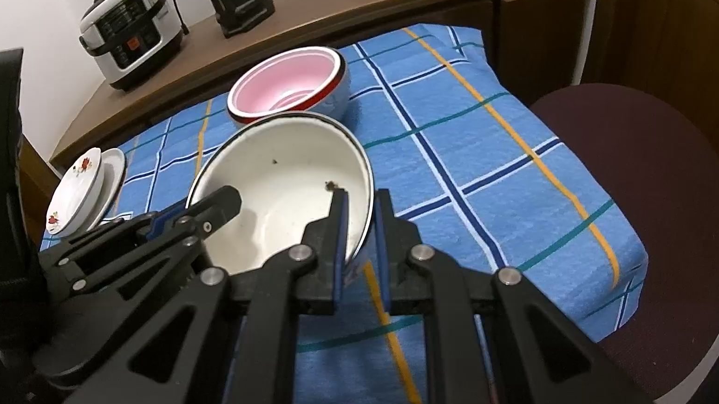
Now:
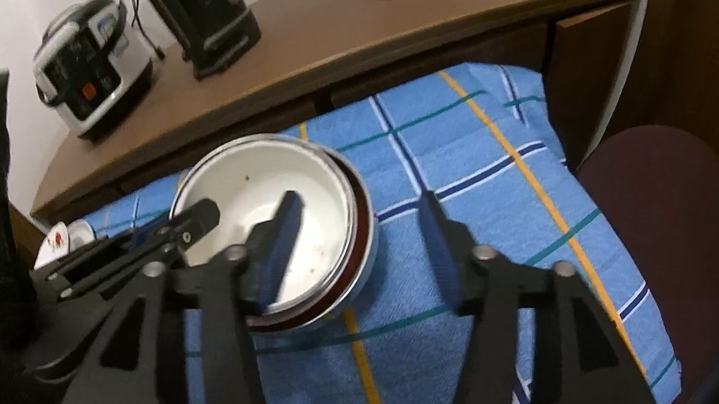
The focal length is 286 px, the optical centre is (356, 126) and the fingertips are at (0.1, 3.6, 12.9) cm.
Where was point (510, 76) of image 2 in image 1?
[455, 31]
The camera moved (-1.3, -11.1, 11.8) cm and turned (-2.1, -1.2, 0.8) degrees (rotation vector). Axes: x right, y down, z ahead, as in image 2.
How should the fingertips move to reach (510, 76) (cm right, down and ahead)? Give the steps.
Same point in image 1: (455, 31)
Lens distortion: too large to triangulate
Depth ≈ 28.9 cm
Right of the camera ≈ 17.6 cm
Down from the camera ≈ -5.8 cm
From the fingertips = (right, down, depth) − fingertips = (17.6, -5.8, 28.9) − (0.1, 3.6, 12.9) = (17.5, -9.4, 16.0) cm
Would closing now pinch that exact spot? no
